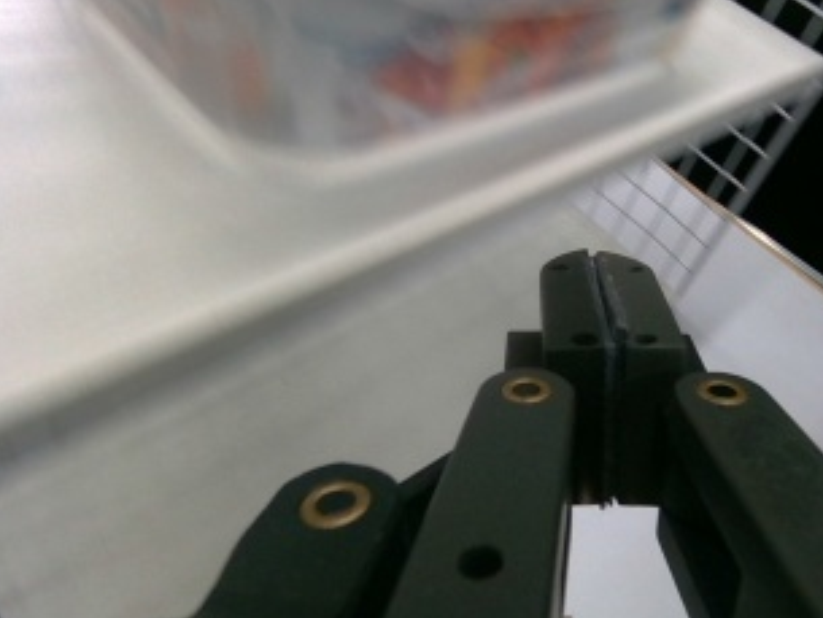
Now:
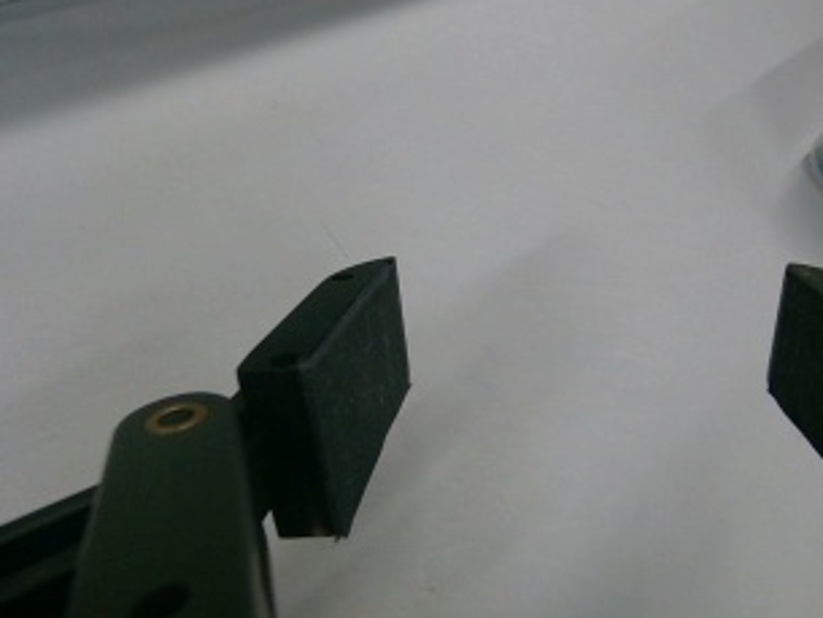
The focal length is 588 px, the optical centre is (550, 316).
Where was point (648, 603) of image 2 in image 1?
out of view
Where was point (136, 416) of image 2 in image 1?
on the gripper
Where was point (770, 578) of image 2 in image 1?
out of view
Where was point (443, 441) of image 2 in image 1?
out of view
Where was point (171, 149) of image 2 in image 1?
out of view
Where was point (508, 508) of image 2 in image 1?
out of view
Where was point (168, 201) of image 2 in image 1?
out of view
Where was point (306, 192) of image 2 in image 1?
out of view
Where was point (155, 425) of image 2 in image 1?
on the gripper
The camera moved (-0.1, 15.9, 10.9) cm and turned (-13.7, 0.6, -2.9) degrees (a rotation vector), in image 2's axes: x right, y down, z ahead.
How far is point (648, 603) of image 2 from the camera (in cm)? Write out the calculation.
In image 1: out of view, so can't triangulate
Estimated depth ≈ 14.0 cm
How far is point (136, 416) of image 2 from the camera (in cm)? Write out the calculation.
In image 1: it moves with the camera, so can't triangulate
Estimated depth ≈ 7.1 cm
